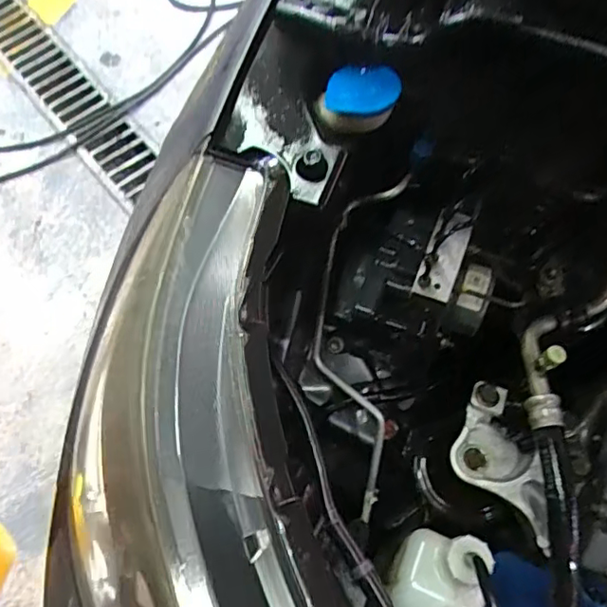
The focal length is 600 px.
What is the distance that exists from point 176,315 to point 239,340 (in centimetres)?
5.1

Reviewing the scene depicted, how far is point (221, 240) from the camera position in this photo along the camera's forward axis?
44.0cm

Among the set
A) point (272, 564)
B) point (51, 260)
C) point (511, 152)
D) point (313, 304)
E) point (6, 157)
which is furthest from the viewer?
point (6, 157)

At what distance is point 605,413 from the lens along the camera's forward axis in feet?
2.088

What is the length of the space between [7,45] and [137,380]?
85.86 inches

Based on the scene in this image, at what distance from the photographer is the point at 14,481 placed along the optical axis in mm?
1390

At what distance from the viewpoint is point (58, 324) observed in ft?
5.135

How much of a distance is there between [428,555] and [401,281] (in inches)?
9.95

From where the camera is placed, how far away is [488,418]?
606mm

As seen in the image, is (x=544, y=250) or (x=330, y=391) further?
(x=330, y=391)

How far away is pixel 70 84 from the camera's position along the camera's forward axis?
191.1cm

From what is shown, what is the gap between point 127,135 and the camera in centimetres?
180.0

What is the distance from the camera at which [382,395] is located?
637 millimetres

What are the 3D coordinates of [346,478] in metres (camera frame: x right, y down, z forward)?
(0.051, 0.209, 0.714)

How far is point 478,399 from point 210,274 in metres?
0.308

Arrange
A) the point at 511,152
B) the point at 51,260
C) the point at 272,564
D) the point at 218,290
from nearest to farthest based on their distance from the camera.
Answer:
the point at 272,564 → the point at 218,290 → the point at 511,152 → the point at 51,260

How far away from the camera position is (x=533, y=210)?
505 millimetres

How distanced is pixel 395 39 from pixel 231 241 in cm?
21.4

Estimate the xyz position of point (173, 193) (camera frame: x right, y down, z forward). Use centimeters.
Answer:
(-10.3, -8.7, 47.4)

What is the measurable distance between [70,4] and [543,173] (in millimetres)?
1966

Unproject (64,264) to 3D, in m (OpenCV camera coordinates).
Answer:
(-0.675, -0.111, 1.695)

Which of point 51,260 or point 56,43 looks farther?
point 56,43

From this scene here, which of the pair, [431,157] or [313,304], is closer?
[431,157]
